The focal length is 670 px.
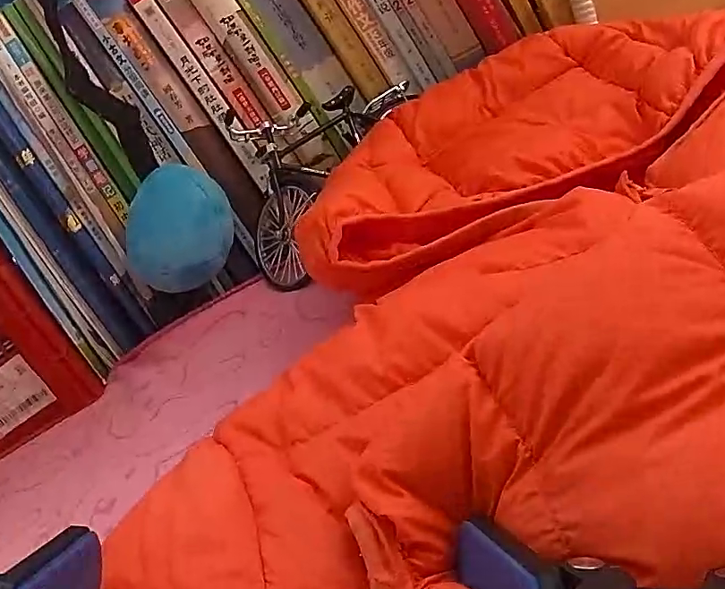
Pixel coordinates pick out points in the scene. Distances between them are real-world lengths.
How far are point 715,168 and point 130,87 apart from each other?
343 mm

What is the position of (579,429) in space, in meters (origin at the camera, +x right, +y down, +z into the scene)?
(0.047, 0.027, 0.135)

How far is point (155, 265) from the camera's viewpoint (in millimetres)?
378

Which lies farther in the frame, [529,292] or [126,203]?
[126,203]

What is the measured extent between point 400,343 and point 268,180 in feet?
0.880

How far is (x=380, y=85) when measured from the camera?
436 millimetres

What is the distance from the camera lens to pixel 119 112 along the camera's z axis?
0.378 m

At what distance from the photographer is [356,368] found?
193 millimetres

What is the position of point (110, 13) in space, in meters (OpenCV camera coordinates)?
(-0.155, -0.185, 0.383)

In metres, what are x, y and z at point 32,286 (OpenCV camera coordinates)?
(-0.210, -0.009, 0.394)

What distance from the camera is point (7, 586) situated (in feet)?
0.306

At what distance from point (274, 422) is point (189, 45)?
0.300 metres

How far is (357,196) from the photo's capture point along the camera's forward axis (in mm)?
268

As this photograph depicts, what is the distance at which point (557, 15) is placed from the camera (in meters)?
0.377

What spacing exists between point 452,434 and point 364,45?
0.338 m

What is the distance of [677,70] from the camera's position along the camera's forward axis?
25.6cm

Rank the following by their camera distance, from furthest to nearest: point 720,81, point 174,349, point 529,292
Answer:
point 174,349, point 720,81, point 529,292

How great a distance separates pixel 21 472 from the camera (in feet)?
1.238

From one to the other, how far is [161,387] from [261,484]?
20.4 cm

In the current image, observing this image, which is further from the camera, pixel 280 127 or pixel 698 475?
pixel 280 127

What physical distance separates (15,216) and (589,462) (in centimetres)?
38.4

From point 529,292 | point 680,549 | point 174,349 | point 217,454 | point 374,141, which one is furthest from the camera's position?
point 174,349
